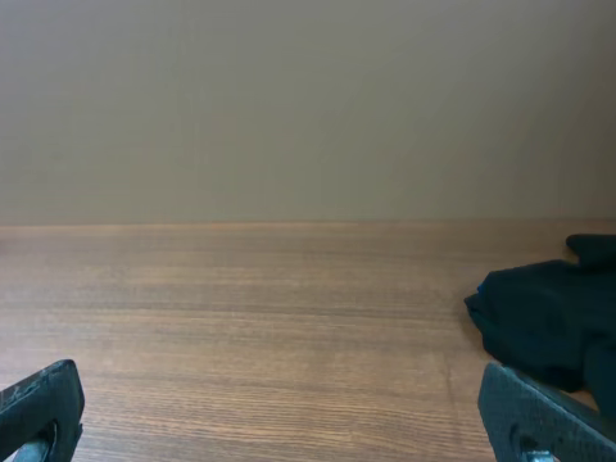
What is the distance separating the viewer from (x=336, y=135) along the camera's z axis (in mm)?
572

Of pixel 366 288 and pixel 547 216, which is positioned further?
pixel 547 216

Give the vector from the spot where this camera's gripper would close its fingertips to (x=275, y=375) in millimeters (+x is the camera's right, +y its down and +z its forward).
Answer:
(-24, 88, 259)

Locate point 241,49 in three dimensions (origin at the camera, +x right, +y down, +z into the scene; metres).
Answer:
(-0.085, -0.233, 0.527)

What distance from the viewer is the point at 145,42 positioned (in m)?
0.53

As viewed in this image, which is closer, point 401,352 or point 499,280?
point 401,352

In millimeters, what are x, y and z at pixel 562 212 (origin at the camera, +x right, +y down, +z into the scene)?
(361, -26, 602)

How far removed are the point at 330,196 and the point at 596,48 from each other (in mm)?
367

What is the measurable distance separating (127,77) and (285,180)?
25.8cm

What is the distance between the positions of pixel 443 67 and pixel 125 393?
50.0 centimetres

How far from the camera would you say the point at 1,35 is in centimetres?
53.9

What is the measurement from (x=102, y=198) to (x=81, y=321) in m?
0.28

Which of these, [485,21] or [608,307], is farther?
[485,21]

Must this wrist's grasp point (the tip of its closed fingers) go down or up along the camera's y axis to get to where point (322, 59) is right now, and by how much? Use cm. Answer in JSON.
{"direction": "up", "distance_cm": 25.2}

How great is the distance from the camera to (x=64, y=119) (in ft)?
1.94

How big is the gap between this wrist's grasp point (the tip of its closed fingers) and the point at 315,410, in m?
0.25

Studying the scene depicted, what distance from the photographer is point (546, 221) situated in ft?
1.97

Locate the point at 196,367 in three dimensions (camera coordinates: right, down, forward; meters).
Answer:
(-0.098, 0.121, 0.365)

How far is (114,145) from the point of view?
0.60 m

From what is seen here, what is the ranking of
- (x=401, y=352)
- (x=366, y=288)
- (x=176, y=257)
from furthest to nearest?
(x=176, y=257), (x=366, y=288), (x=401, y=352)

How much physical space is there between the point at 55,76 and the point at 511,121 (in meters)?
0.62

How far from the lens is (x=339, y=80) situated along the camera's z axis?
53.7 cm

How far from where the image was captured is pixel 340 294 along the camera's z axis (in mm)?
458

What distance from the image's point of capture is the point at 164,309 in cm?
44.5

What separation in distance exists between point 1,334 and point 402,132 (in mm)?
525

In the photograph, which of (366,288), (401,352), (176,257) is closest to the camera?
(401,352)

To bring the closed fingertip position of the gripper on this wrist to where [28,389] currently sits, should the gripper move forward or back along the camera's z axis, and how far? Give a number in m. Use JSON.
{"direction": "back", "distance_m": 0.021}
